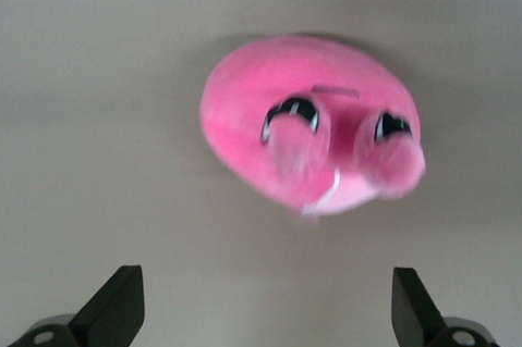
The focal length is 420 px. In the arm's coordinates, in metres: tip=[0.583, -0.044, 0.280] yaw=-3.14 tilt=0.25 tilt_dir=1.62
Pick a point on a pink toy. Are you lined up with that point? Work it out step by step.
Pink toy: pixel (306, 118)
Going straight down, the gripper lands at: (280, 103)
Gap right in the image ≈ 0.020 m
Gap up in the image ≈ 0.038 m, after correcting for the viewing angle (in raw pixels, the point is below the landing spot)
Image right, in the arm's axes = (cos(yaw), sin(yaw)) = (cos(-3.14), sin(-3.14)) = (-1.000, -0.002)
Image up, in the arm's axes = (-sin(yaw), cos(yaw)) = (0.002, -1.000)
Move = gap right × image right + gap up × image up = 0.020 × (-1.000, -0.002) + 0.038 × (0.002, -1.000) = (-0.020, -0.038) m
New position = tip + move = (0.583, -0.044) + (-0.020, -0.038) = (0.563, -0.082) m
Length of the move = √((-0.020)² + (-0.038)²) = 0.043 m
Lined up (within 0.02 m)? 0.043 ≥ 0.02, so no
